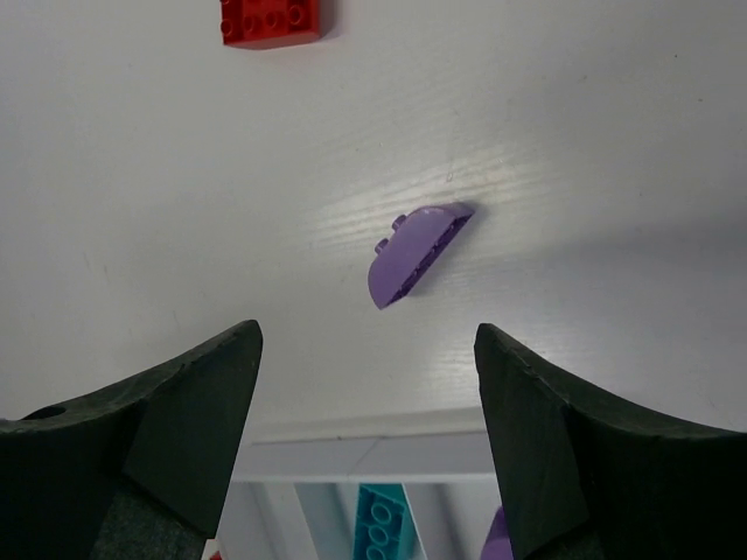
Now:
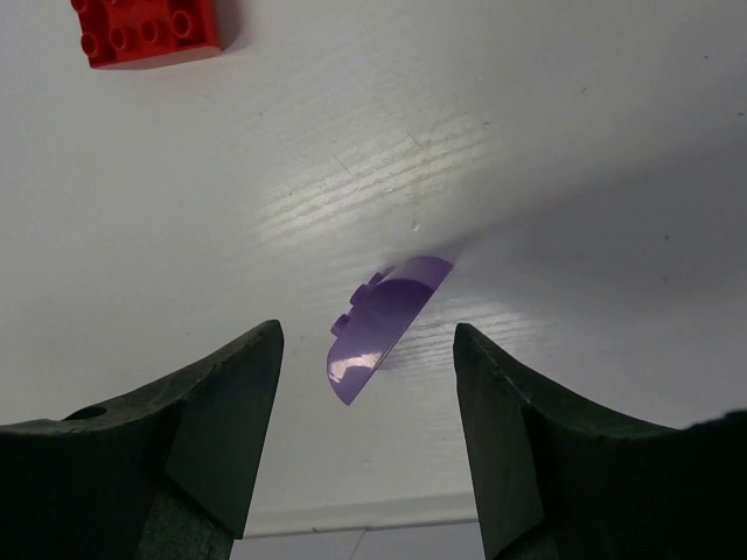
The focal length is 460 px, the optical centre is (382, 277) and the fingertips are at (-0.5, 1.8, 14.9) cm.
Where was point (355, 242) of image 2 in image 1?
[400, 186]
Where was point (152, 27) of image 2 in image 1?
[273, 16]
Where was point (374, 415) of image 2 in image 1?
[400, 336]
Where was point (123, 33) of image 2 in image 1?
[252, 20]
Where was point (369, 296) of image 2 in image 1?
[407, 224]
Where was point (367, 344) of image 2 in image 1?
[401, 259]
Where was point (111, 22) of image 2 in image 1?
[244, 12]
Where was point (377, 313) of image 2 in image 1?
[412, 233]
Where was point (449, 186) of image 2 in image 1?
[480, 150]
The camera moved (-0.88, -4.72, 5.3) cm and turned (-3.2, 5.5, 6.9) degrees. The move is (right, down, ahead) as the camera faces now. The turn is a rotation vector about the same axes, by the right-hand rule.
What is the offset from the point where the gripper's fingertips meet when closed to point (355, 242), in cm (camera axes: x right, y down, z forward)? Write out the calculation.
In image 1: (400, 186)
Lens distortion: small
Without the rotation = (400, 186) rotated by (3.2, -5.5, -6.9) degrees = (343, 160)
Shift in y = 160 - 242 = -82 px
Pixels from centre = 160 - 277 = -117 px
Depth = (focal length * move down - pixels from centre * move ahead) / shift = (460 * (-4.72) - (-117) * 5.3) / (-82) = (-2171.2 - (-620.1)) / (-82) = -1551.1 / (-82) = 18.9 cm
Right of the camera = (x - centre x) * depth / focal length = (355 - 382) * 18.9 / 460 = -1.1 cm
Down from the camera = (y - centre y) * depth / focal length = (242 - 277) * 18.9 / 460 = -1.4 cm
From the fingertips = (right, down, depth) - fingertips = (-1.1, -1.4, 18.9) - (-0.5, 1.8, 14.9) = (-0.6, -3.2, 4.0) cm
Between the fingers? no
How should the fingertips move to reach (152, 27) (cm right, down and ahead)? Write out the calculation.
In image 1: (273, 16)
Lens distortion: small
Without the rotation = (273, 16) rotated by (3.2, -5.5, -6.9) degrees = (186, -9)
Shift in y = -9 - 27 = -36 px
Pixels from centre = -9 - 277 = -286 px
Depth = (focal length * move down - pixels from centre * move ahead) / shift = (460 * (-4.72) - (-286) * 5.3) / (-36) = (-2171.2 - (-1515.8)) / (-36) = -655.4 / (-36) = 18.2 cm
Right of the camera ~ -9.3 cm
Down from the camera ~ -10.1 cm
From the fingertips = (right, down, depth) - fingertips = (-9.3, -10.1, 18.2) - (-0.5, 1.8, 14.9) = (-8.8, -11.9, 3.3) cm
Between the fingers? no
